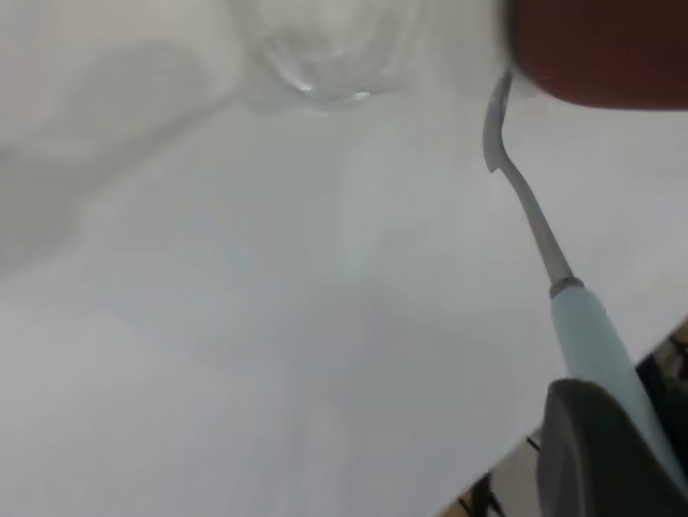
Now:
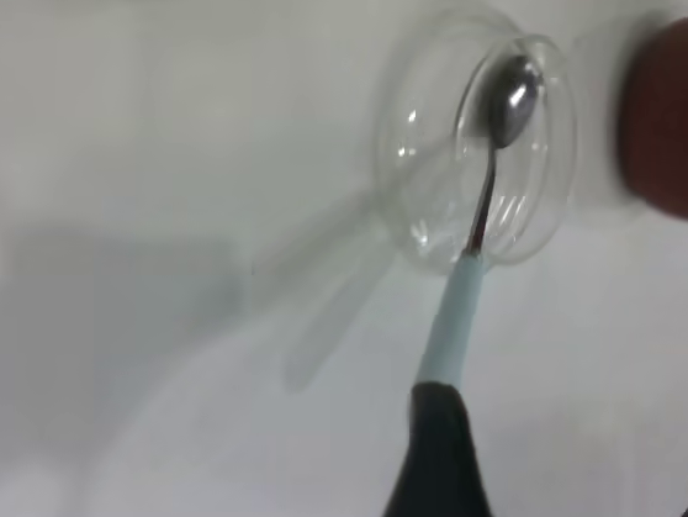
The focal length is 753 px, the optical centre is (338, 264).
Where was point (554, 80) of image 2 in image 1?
out of view
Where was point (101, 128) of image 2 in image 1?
out of view
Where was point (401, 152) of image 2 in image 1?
out of view
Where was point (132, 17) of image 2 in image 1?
out of view
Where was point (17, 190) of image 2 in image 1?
out of view
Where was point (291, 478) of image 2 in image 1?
[119, 281]
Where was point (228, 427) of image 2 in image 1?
[45, 210]
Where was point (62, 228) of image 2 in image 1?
out of view
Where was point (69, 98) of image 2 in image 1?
out of view
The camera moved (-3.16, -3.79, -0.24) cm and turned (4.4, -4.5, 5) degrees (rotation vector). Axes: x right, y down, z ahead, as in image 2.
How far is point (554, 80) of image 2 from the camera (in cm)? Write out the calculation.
Match in image 1: out of view, so can't triangulate
Estimated depth: about 29.4 cm
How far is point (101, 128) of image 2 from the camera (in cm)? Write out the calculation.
Match in image 1: out of view, so can't triangulate
Estimated depth: about 16.8 cm
